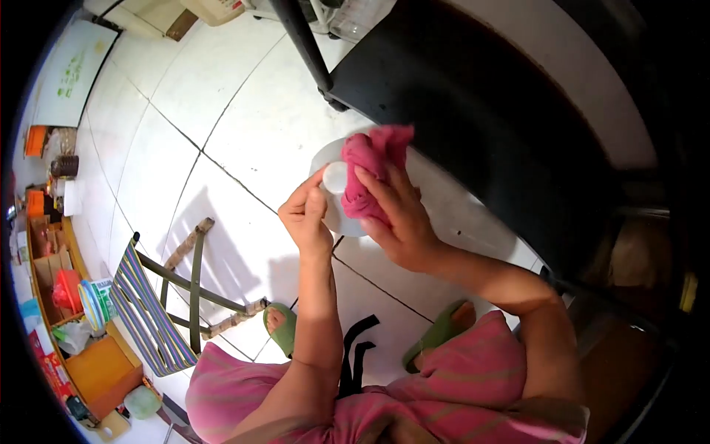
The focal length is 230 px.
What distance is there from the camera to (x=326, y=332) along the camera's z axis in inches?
12.28

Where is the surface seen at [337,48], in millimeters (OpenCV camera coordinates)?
(-51, -476, 503)

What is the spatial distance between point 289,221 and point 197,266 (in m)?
0.39

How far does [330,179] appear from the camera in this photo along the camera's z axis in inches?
9.96

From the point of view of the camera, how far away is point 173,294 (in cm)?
61.4

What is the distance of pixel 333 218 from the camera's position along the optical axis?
1.133 ft

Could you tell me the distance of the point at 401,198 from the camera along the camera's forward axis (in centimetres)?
25.6

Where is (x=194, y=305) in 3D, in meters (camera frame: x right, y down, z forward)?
(-0.361, 0.193, 0.387)

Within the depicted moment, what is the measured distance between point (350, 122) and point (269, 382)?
562 mm

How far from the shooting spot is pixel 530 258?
0.50 metres

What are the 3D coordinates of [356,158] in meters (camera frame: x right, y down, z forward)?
(0.000, -0.066, 0.244)

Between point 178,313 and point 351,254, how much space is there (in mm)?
733

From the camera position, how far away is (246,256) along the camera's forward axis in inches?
22.61

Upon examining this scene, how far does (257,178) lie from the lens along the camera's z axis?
0.55m

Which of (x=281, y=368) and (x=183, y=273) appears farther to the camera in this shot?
(x=183, y=273)

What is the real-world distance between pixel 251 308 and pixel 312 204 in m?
0.48

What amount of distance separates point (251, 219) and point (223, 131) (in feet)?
0.91

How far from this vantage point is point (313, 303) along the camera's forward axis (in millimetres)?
306

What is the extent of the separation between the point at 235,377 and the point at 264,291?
1.128 feet
